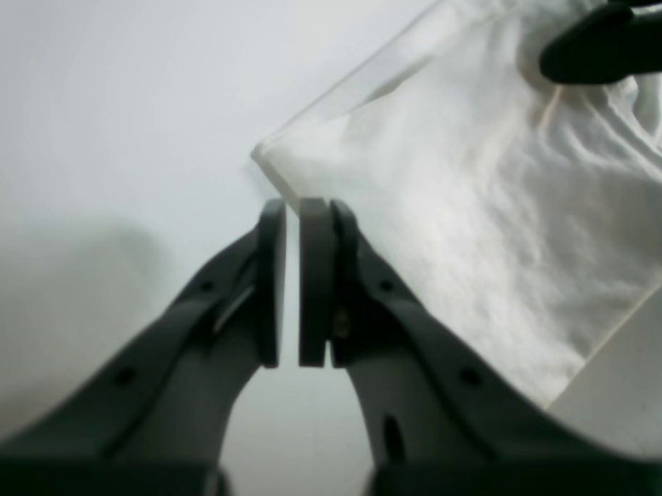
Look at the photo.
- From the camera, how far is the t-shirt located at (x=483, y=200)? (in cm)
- Looks like 22.8cm.
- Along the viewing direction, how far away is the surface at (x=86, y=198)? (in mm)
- Approximately 194mm.
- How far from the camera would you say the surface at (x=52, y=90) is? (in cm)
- I'd say 20.1cm.
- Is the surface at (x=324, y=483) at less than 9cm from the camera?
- no
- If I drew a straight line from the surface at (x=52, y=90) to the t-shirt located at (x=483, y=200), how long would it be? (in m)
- Just about 0.246m.
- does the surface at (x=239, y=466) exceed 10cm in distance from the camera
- yes
